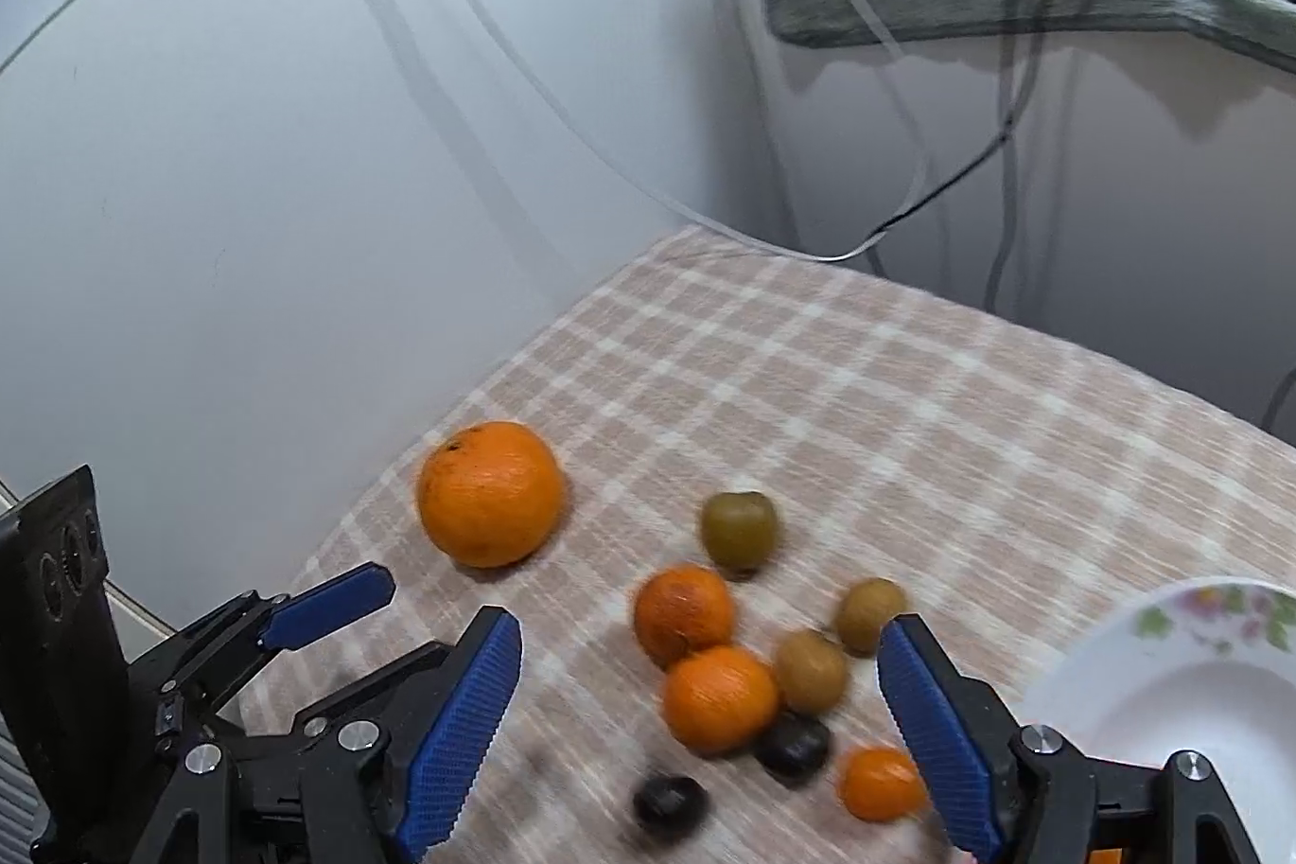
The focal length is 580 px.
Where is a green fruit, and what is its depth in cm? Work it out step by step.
Pixel: (740, 524)
Edge pixels: (740, 493), (740, 573)
Size in the image = 573 - 493 = 80 px
Real size: about 3.1 cm
Distance = focal length * real size / size in the image = 580 * 3.1 / 80 = 22.5 cm
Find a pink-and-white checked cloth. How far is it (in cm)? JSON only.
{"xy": [976, 461], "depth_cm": 23.0}
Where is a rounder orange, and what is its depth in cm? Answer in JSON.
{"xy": [493, 486], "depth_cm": 24.2}
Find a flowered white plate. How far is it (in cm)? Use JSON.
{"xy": [1134, 699], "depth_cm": 13.4}
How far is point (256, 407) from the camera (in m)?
0.28
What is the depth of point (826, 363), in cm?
29.3
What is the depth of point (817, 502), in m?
0.24
